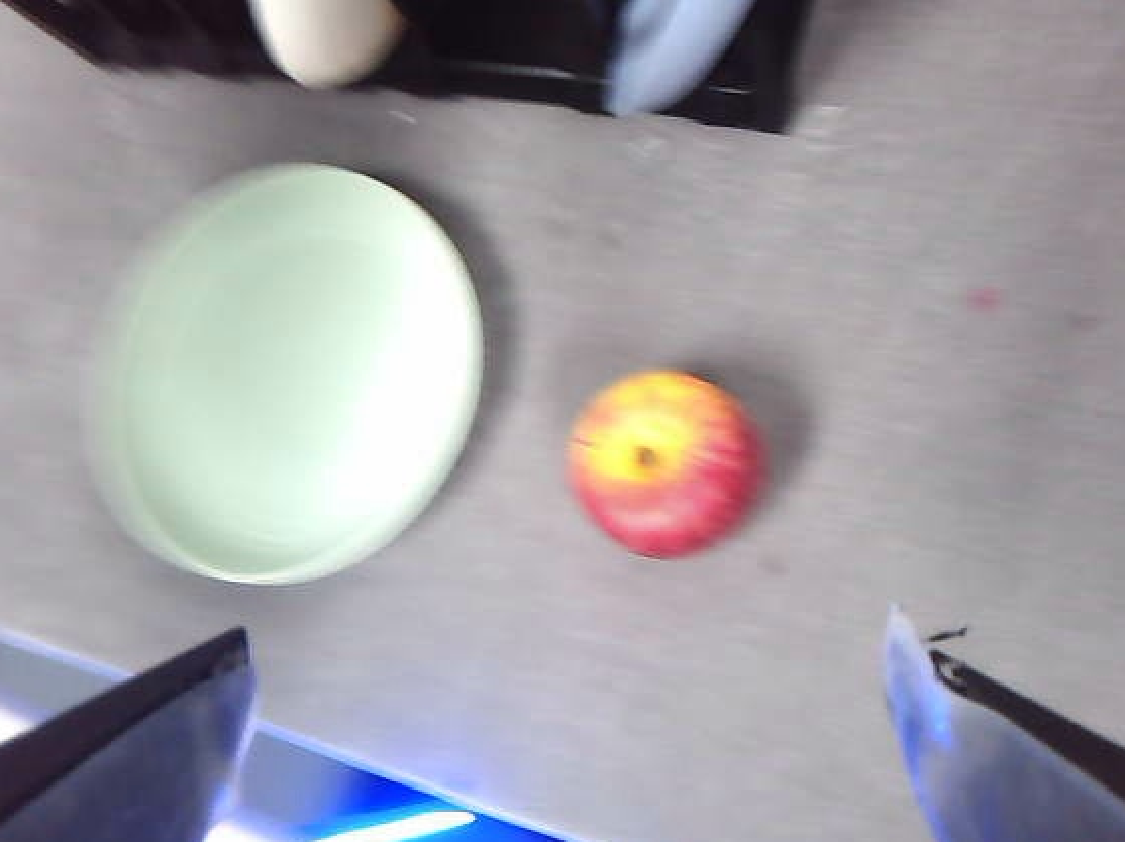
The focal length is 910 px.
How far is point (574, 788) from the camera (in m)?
0.384
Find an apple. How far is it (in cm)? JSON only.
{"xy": [665, 447], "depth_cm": 32.8}
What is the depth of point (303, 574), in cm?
41.3
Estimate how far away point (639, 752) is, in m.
0.378
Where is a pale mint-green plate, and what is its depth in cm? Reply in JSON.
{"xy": [291, 362], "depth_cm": 45.4}
